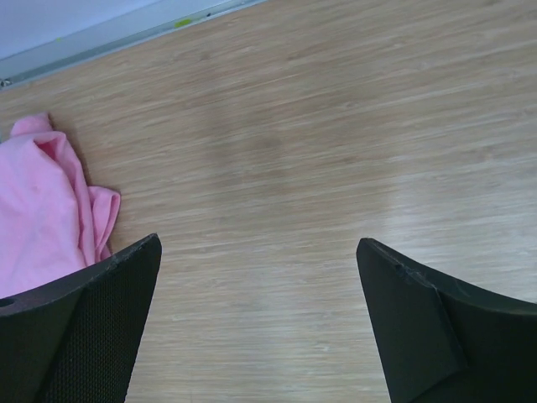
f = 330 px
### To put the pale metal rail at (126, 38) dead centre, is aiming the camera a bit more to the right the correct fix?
no

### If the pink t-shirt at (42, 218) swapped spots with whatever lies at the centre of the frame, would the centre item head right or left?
left

